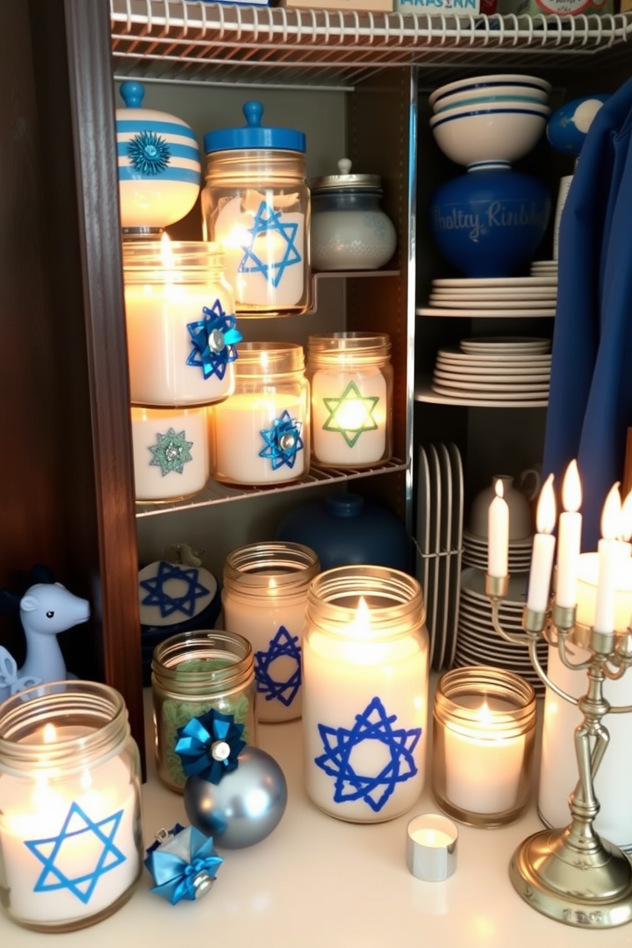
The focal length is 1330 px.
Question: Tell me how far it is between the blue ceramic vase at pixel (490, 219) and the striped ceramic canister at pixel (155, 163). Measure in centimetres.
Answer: 28.1 cm

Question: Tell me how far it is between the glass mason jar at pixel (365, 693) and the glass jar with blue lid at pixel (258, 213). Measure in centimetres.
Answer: 38.3 cm

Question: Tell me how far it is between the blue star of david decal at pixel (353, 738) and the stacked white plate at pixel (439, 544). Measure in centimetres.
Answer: 24.2 cm

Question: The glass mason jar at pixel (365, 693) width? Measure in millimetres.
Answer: 89 mm

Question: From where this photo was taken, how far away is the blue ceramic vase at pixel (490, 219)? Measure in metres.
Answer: 1.091 m

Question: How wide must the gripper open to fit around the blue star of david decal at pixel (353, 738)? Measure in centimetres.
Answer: 7.1 cm

